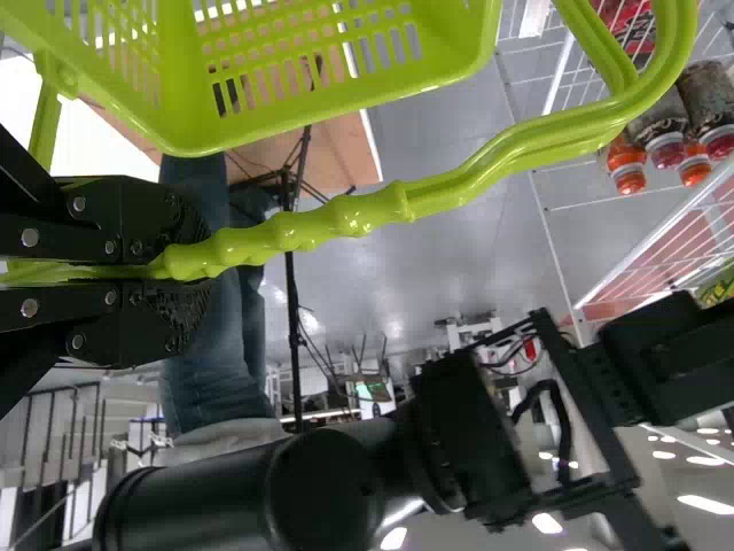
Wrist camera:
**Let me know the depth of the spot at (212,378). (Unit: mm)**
about 1082 millimetres

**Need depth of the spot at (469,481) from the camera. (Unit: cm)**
about 24.9 centimetres

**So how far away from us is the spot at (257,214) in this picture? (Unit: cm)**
about 162.1 centimetres

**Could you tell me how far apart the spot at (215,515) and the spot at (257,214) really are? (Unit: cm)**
about 146.3 centimetres

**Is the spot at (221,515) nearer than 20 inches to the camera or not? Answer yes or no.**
yes

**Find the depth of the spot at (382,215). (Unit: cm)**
about 14.7 centimetres

